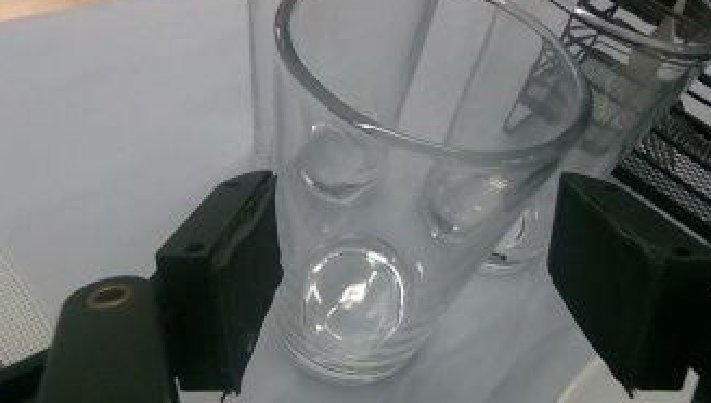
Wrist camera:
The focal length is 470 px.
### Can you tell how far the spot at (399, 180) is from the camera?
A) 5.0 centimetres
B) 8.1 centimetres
B)

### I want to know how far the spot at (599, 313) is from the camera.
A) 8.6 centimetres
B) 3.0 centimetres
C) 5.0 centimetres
A)

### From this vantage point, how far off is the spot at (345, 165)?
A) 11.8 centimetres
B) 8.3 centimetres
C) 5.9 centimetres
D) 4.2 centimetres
B)

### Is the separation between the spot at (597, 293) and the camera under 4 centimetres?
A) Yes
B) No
B)

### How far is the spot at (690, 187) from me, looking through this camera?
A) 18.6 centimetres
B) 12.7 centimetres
A)

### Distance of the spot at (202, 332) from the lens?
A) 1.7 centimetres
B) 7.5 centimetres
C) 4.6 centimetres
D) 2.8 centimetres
B)

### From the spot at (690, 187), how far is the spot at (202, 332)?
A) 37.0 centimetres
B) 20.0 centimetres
B)

